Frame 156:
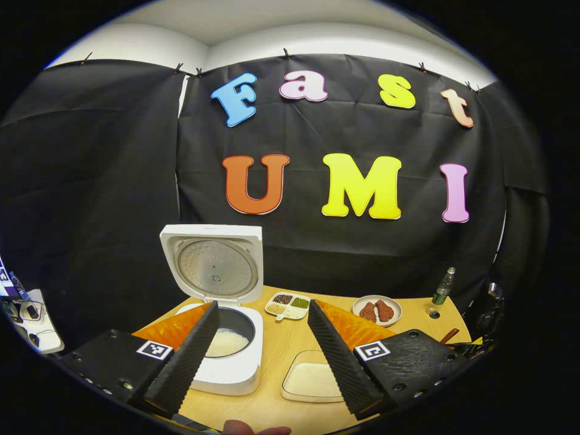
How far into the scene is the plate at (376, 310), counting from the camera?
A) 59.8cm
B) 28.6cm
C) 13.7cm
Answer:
A
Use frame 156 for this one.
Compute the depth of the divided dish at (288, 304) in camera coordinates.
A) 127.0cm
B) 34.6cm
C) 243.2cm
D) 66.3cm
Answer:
D
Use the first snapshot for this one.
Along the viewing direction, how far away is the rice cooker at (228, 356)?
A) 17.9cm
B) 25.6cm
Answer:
B
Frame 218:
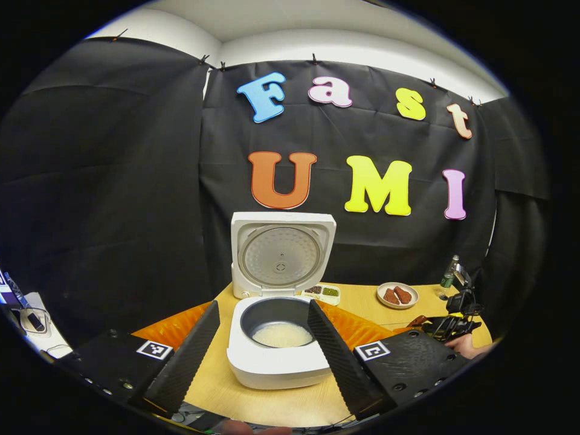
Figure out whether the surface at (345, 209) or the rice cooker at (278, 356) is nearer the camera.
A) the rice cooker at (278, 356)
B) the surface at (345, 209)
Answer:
A
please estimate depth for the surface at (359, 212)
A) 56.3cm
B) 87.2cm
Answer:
B
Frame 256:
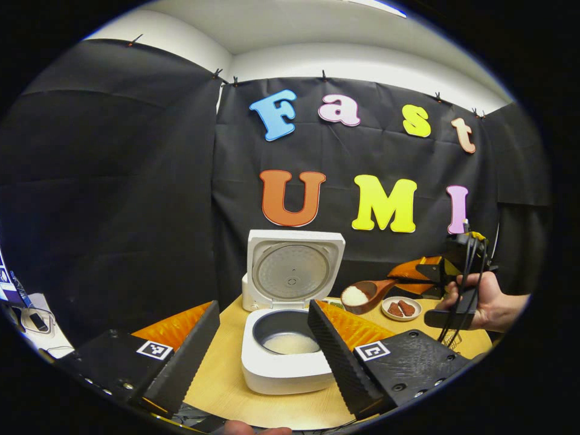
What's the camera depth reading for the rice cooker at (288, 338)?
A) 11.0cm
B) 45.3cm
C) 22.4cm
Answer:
B
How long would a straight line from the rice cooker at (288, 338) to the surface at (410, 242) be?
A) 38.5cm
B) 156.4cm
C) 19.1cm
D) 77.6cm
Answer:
D
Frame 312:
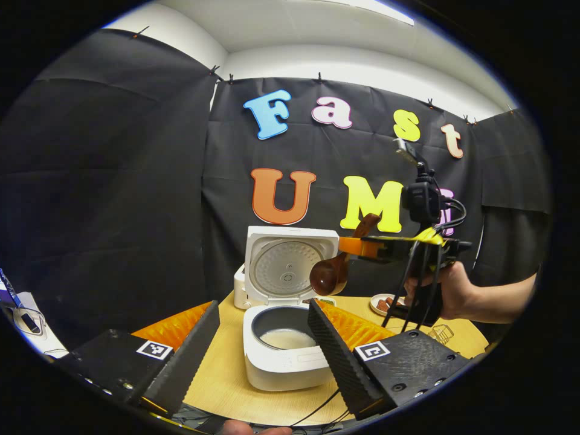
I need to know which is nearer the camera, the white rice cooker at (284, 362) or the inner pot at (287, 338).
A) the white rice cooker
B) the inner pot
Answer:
A
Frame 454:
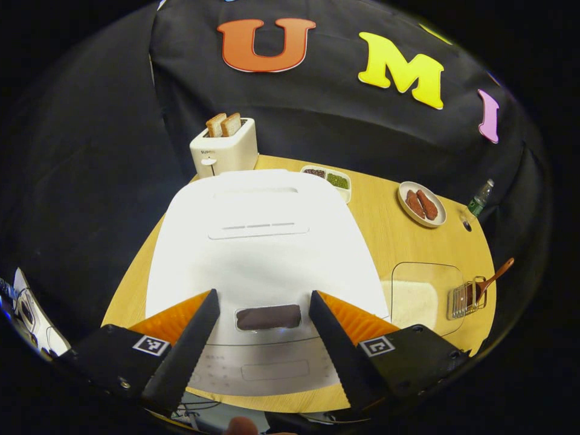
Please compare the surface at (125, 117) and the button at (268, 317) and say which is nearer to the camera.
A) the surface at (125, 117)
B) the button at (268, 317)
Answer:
B
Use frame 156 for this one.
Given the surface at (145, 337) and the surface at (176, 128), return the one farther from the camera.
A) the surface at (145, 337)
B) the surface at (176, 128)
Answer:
B
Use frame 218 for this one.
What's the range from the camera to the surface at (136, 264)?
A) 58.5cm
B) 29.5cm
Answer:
A
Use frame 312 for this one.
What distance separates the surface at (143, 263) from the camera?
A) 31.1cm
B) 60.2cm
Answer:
B
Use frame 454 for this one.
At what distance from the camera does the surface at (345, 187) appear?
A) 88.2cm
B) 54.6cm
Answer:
B
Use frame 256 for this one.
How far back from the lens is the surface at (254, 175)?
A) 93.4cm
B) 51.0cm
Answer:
A
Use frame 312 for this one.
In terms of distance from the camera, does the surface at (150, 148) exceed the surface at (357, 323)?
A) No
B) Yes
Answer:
B
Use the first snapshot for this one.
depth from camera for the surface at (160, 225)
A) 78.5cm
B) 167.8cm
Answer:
A
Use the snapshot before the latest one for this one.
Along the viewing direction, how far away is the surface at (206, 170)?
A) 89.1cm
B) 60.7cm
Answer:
A
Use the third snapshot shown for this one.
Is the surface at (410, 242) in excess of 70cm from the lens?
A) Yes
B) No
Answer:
A
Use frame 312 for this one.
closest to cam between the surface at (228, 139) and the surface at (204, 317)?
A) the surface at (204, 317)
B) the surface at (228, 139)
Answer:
A
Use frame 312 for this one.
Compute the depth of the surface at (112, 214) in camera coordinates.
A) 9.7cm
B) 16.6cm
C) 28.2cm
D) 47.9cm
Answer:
D
